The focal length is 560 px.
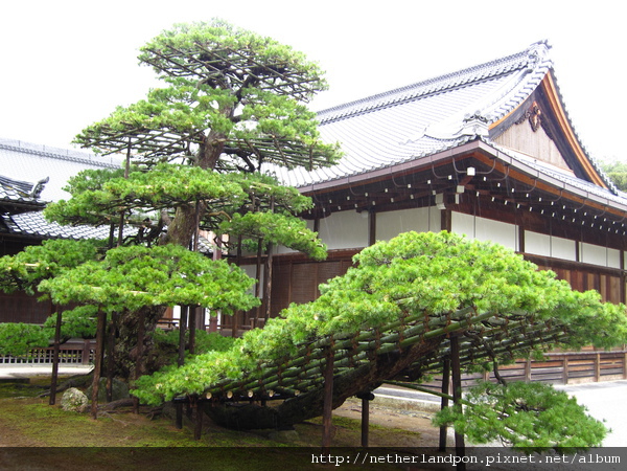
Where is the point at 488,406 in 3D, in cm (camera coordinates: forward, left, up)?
(571, -180, -175)

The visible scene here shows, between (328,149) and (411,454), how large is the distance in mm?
4624

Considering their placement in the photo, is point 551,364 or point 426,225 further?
point 551,364

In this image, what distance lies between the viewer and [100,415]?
8250mm

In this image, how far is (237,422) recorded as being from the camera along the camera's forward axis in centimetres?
820

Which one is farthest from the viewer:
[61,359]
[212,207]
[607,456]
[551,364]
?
[61,359]

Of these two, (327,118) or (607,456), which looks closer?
(607,456)

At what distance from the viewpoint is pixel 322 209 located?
12.7 m

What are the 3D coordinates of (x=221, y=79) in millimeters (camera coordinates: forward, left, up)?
(9453, 1573, 2657)

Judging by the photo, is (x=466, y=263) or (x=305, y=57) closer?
(x=466, y=263)

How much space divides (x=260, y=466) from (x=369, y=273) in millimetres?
2821

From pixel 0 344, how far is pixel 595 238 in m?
14.1

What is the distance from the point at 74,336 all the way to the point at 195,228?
3.89 m

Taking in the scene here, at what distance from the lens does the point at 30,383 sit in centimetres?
1218

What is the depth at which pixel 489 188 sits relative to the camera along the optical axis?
10789mm

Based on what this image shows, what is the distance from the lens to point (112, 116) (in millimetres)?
8250

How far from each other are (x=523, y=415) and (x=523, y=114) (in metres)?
10.2

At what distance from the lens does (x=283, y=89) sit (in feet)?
31.7

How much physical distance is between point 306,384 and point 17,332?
16.9 ft

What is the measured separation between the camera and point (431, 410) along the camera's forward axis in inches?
432

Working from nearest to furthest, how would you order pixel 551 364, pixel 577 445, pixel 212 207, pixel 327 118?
pixel 577 445 < pixel 212 207 < pixel 551 364 < pixel 327 118

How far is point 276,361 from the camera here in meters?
6.37

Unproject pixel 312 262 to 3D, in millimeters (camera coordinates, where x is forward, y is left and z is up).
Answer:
(12875, 12, -617)
